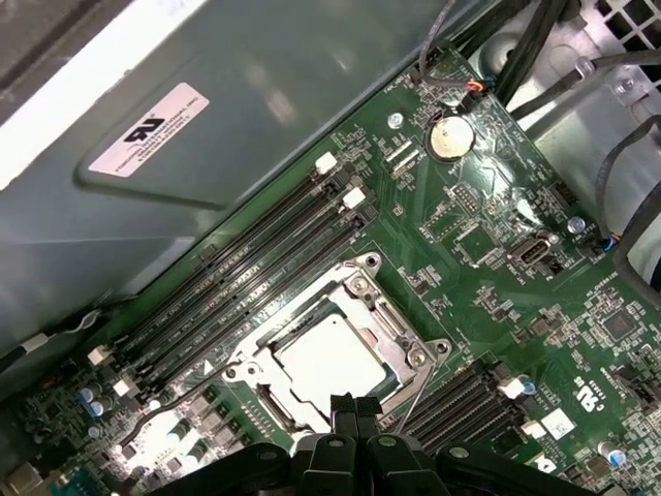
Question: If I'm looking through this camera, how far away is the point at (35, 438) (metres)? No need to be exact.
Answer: about 0.22 metres

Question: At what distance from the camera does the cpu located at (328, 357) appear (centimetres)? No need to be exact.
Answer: about 20 centimetres

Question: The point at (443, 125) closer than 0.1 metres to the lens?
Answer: nope

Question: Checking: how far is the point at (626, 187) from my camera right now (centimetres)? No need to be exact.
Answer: about 21 centimetres

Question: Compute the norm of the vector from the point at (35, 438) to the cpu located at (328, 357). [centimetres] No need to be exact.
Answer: about 17 centimetres

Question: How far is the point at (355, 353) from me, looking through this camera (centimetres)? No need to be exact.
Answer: about 20 centimetres

